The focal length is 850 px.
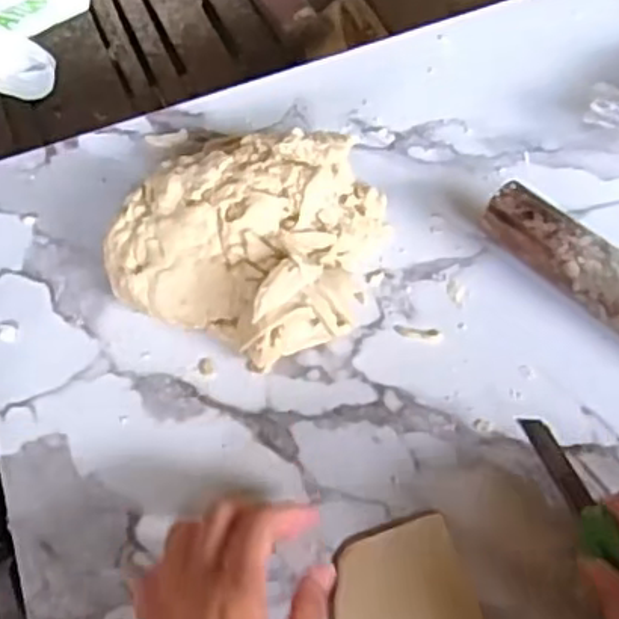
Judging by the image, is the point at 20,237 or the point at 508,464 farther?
the point at 20,237

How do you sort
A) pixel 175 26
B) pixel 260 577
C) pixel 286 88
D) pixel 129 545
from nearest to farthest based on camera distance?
pixel 260 577
pixel 129 545
pixel 286 88
pixel 175 26

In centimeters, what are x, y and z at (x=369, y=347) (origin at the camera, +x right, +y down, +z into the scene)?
(3.3, 2.1, 48.8)

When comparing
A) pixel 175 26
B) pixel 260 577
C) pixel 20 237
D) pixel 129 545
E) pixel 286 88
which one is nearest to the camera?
pixel 260 577

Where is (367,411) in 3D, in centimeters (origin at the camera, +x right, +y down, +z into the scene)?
(3.1, 5.4, 47.1)

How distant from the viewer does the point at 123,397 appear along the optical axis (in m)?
0.477

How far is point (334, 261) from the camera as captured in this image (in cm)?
46.5

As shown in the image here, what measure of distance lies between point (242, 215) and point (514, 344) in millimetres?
168

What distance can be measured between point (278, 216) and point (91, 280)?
0.128 metres

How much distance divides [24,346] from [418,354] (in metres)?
0.228

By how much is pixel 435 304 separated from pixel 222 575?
8.05 inches

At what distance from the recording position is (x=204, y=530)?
0.395 meters

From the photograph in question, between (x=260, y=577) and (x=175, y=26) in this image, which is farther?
(x=175, y=26)

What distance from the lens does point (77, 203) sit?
535 millimetres

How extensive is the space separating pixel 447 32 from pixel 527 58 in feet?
0.193

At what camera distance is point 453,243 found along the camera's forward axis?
51.9 cm

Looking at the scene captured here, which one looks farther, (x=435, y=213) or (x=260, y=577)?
(x=435, y=213)

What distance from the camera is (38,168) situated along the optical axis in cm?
54.8

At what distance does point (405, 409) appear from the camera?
47.1cm

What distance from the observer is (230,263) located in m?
0.463

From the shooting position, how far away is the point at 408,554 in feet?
1.422

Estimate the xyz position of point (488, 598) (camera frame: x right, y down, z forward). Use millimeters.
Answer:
(85, 137, 432)

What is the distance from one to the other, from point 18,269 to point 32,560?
0.175 m
